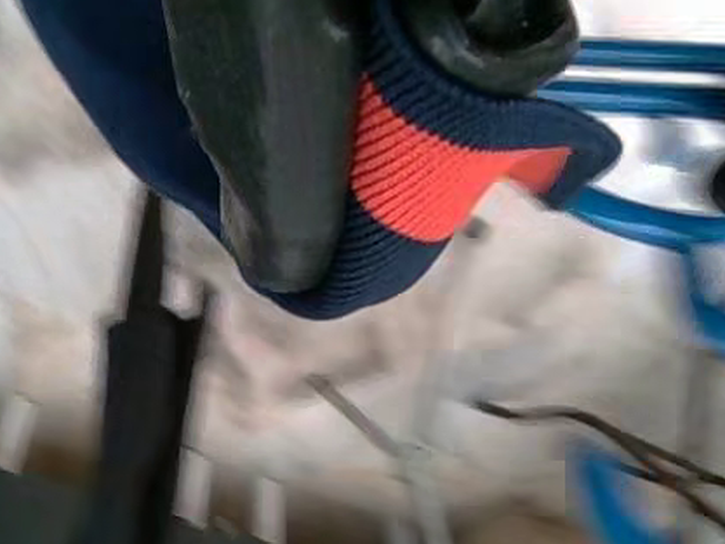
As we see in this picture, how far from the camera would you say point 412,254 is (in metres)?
0.078

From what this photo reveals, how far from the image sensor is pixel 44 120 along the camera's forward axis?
89.1 centimetres

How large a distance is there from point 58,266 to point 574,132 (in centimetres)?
109.5

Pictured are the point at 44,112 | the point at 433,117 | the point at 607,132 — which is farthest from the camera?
the point at 44,112

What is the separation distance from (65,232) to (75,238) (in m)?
0.019

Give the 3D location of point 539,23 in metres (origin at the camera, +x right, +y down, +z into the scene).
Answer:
(0.017, -0.024, 0.072)

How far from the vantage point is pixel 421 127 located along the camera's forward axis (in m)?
0.068

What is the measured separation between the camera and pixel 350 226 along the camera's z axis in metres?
0.075

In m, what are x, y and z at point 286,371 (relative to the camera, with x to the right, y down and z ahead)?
(-0.140, 0.180, 1.236)

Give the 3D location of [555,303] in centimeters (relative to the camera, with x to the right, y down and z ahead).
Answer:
(31.3, 5.4, 117.7)

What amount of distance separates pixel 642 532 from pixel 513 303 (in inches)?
40.92

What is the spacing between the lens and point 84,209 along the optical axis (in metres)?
0.984

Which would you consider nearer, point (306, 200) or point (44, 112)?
point (306, 200)

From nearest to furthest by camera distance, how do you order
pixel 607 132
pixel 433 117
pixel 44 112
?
1. pixel 433 117
2. pixel 607 132
3. pixel 44 112

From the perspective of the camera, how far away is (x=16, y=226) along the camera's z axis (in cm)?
99.5

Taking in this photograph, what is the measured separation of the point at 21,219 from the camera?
98.8 cm

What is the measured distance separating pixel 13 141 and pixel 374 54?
0.971 meters

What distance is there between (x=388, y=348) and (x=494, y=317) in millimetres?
187

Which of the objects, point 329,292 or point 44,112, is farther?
point 44,112

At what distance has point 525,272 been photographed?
3.685 ft

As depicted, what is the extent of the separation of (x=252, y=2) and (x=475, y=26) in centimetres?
2.2

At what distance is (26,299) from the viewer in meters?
1.098
